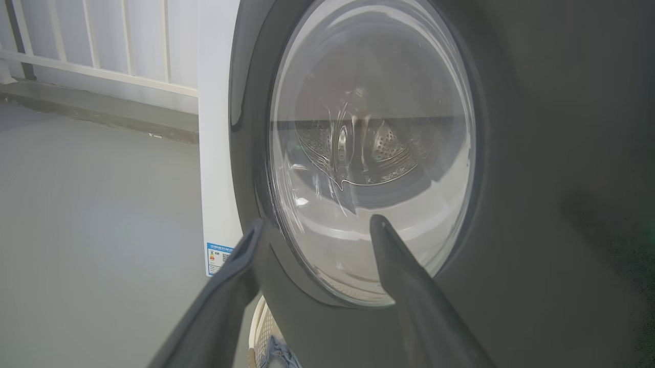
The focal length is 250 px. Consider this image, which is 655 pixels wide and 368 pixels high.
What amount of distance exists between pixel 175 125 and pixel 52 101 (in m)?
0.524

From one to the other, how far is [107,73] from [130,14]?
0.294 meters

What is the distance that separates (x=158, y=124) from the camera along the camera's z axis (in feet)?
3.559

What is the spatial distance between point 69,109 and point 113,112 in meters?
0.184

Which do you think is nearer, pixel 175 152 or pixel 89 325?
pixel 89 325

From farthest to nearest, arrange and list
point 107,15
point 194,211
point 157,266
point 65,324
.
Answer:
point 107,15 → point 194,211 → point 157,266 → point 65,324

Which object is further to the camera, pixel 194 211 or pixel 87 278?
pixel 194 211

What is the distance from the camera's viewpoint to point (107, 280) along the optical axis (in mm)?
554

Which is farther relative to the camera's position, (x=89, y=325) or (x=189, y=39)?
(x=189, y=39)

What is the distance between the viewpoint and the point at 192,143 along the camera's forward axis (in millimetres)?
1131

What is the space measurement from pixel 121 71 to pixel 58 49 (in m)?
0.261

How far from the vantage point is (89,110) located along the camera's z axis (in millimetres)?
1052

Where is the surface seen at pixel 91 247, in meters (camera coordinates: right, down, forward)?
(-0.579, 0.169, 0.612)

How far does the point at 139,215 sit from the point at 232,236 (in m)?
0.401

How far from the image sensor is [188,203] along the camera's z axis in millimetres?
817

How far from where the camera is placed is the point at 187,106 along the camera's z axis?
1209 mm

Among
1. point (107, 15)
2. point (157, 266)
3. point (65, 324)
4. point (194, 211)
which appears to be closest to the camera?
point (65, 324)

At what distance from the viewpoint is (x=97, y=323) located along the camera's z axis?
0.475m

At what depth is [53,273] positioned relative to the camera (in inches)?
21.01

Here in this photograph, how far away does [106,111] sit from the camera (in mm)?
1071

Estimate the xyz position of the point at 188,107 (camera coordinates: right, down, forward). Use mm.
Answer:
(-658, -348, 1212)

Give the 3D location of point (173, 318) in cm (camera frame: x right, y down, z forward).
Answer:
(-31.1, 28.6, 51.2)

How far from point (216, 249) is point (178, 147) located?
72.7 centimetres
